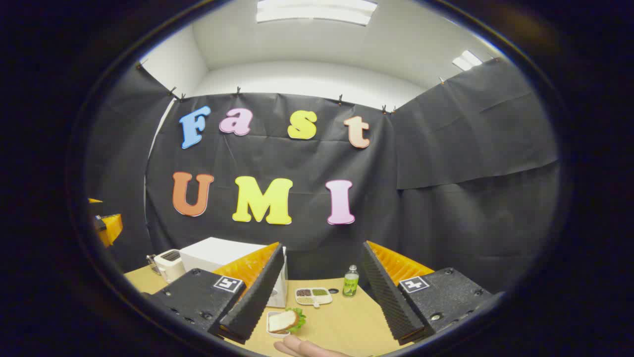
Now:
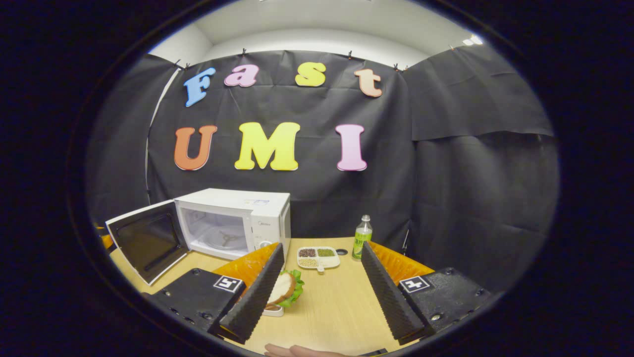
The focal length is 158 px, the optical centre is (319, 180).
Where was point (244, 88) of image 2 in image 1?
[239, 136]
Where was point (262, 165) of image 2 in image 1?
[258, 219]
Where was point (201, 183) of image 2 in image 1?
[201, 230]
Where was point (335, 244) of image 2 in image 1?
[327, 285]
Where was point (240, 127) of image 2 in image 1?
[236, 180]
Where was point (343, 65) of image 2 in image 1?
[334, 112]
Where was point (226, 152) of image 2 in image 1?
[224, 203]
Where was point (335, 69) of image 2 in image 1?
[326, 117]
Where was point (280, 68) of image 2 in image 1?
[273, 116]
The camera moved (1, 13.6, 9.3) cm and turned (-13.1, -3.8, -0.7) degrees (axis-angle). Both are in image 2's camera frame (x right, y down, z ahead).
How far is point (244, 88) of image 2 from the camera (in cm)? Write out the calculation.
Same point in image 1: (239, 136)
Lens distortion: too large to triangulate
Estimated depth ≈ 74.0 cm
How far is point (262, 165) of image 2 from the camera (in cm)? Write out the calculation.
Same point in image 1: (258, 219)
Lens distortion: too large to triangulate
Estimated depth ≈ 80.0 cm
